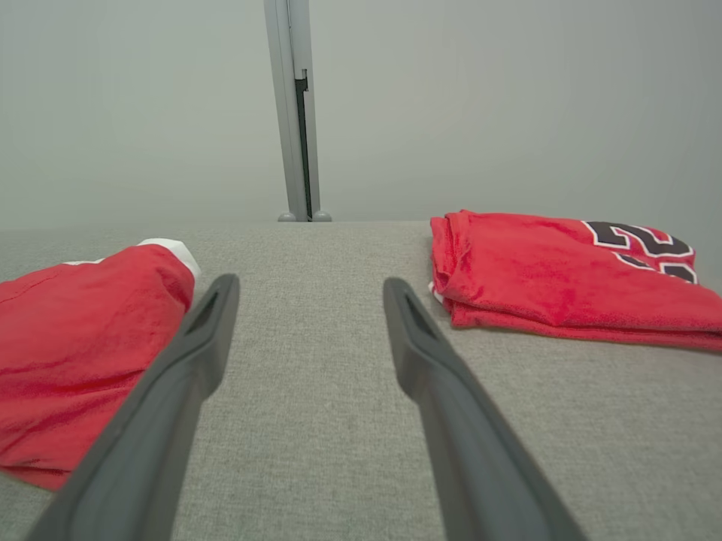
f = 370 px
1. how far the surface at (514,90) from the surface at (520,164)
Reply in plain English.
The distance from the surface at (514,90) to the surface at (520,164) is 0.129 m.
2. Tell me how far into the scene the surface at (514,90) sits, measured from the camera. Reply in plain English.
The range from the camera to the surface at (514,90) is 0.627 m.
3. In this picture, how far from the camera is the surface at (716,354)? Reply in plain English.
From where the picture was taken, the surface at (716,354) is about 0.263 m away.
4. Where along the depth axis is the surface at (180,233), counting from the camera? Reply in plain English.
The image puts the surface at (180,233) at a depth of 0.418 m.
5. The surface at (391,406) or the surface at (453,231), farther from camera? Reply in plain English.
Between the surface at (453,231) and the surface at (391,406), the one that lies farther from the camera is the surface at (453,231).
